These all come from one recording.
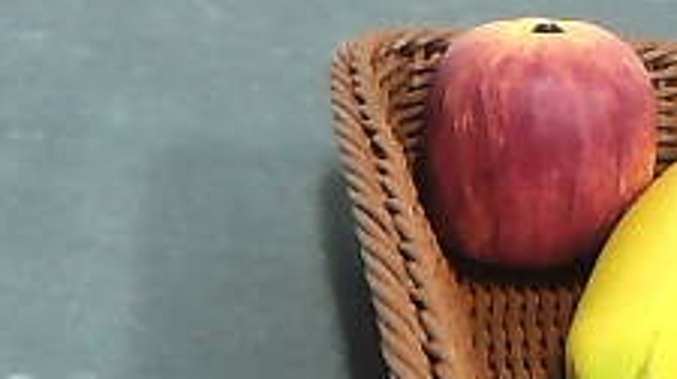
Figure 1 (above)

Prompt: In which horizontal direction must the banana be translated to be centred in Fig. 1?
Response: Left.

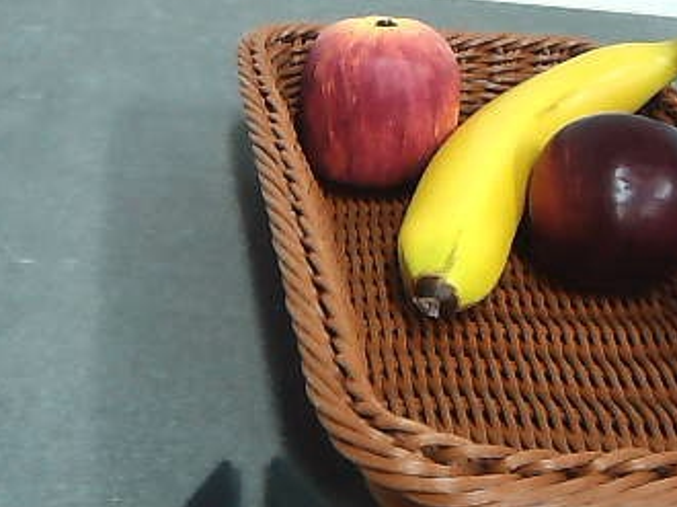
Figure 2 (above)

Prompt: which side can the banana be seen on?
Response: Right.

